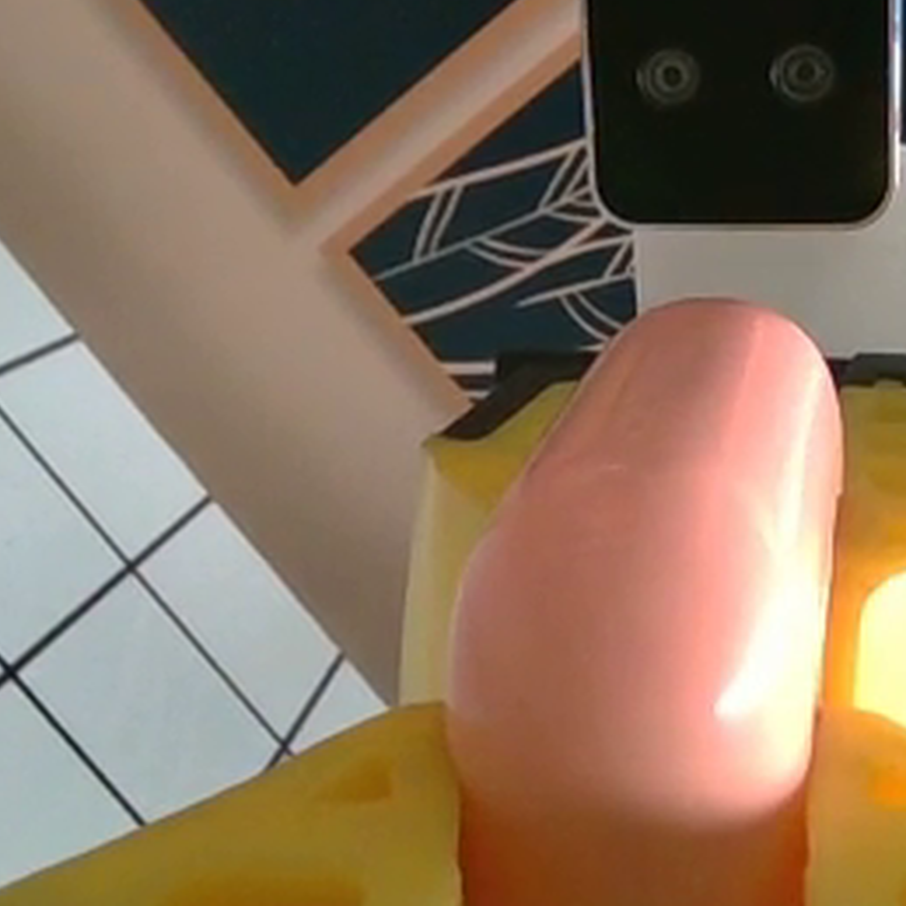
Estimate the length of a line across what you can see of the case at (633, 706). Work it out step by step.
Physical span ≈ 2.1 cm
Edge pixels: (450, 691), (816, 721)
Apparent span = √((816 - 450)² + (721 - 691)²) = 367 px
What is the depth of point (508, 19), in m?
0.69
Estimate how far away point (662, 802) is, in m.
0.07
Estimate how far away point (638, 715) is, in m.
0.07
